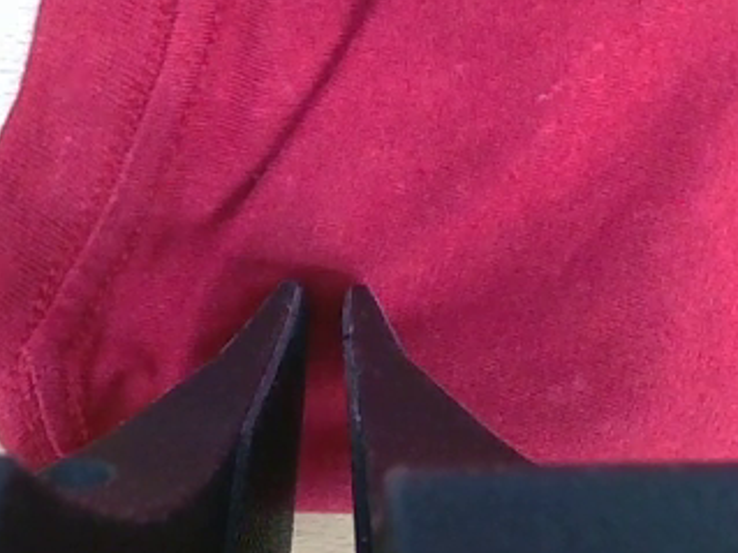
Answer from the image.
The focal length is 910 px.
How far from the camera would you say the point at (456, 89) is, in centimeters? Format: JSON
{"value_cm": 13.9}
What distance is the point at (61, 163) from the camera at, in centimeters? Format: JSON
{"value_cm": 13.8}
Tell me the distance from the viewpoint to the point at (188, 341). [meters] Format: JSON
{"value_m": 0.150}
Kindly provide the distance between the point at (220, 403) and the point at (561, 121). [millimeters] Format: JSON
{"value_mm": 76}
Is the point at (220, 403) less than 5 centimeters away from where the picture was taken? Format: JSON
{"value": false}
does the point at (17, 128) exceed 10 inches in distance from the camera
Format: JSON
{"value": false}
